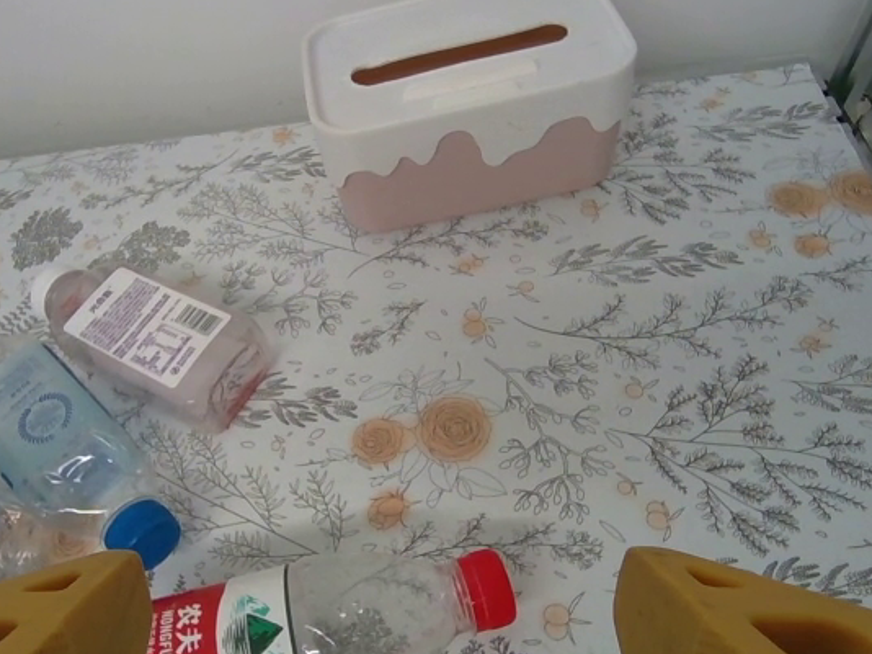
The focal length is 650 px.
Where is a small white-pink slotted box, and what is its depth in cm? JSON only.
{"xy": [466, 95], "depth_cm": 36.0}
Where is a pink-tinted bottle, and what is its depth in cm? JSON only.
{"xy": [155, 340], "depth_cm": 35.8}
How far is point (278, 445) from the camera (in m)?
0.355
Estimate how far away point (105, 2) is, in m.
0.483
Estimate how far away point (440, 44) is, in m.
0.393
